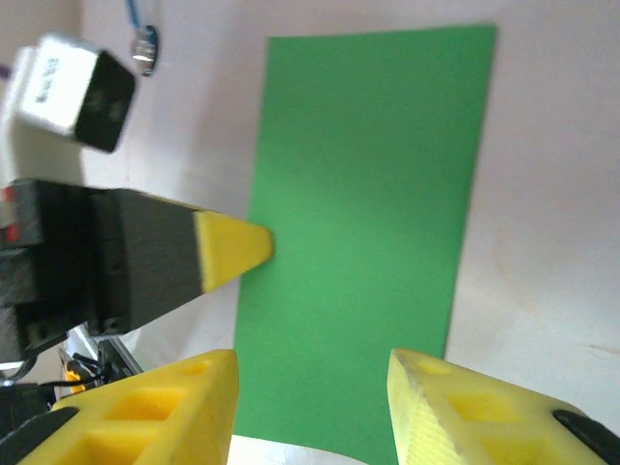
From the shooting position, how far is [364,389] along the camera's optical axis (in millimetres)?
196

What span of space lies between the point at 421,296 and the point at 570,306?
5.7cm

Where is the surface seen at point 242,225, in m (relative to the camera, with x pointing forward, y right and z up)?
(0.183, -0.031, 0.004)

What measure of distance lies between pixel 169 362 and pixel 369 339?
248 mm

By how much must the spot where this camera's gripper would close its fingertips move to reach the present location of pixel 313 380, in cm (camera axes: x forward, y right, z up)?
(12.9, 0.2, -5.3)

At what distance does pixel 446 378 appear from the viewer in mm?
75

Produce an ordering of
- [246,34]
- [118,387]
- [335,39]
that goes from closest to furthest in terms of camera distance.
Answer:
[118,387], [335,39], [246,34]

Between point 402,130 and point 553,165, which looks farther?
point 402,130

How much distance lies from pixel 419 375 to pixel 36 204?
14.0 centimetres

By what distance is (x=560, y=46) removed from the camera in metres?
0.129

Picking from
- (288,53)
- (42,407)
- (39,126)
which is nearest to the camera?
(39,126)

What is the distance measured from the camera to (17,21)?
0.496 m

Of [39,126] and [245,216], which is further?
[245,216]

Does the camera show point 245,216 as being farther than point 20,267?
Yes

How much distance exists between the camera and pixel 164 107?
1.134ft

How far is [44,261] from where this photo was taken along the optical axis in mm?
140

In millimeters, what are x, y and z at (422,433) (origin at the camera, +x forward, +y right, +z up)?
(67, 20, -36)

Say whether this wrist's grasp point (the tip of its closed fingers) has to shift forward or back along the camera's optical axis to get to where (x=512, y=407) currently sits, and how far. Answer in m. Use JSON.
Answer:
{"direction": "back", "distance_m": 0.029}

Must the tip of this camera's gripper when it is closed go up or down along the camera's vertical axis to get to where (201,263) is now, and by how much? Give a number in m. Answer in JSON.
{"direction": "up", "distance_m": 0.020}

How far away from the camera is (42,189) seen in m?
0.139

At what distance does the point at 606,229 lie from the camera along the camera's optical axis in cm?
12.3

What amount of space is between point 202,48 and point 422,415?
0.305 metres

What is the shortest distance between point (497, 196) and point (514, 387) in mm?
93

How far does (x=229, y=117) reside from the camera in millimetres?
272

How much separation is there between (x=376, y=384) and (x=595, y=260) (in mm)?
112

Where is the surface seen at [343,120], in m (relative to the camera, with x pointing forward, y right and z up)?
(0.198, 0.018, 0.058)

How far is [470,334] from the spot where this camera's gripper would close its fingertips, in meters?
0.090
